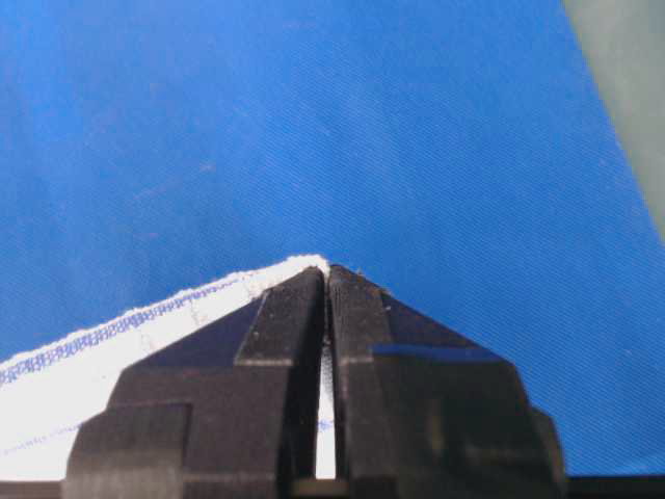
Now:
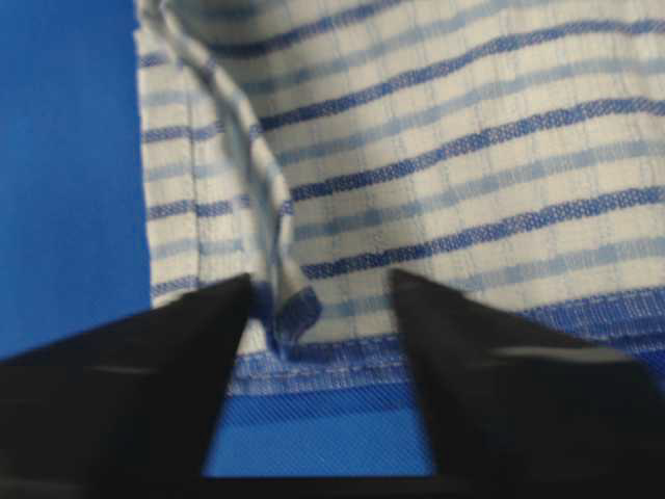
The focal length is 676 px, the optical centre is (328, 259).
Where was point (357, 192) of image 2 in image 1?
out of view
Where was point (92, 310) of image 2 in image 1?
out of view
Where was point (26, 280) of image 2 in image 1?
out of view
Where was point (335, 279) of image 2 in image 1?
out of view
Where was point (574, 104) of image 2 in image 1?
out of view
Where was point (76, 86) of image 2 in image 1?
out of view
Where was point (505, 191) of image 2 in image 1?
out of view
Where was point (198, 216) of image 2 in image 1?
out of view
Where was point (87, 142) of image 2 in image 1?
out of view
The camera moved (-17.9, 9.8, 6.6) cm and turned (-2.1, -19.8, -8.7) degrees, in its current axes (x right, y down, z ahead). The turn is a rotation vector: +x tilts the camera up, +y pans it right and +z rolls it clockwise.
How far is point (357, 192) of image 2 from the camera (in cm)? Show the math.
Match in image 1: out of view, so can't triangulate
Depth ≈ 21.5 cm
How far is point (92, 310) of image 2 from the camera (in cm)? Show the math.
Match in image 1: out of view, so can't triangulate
Depth ≈ 23.4 cm
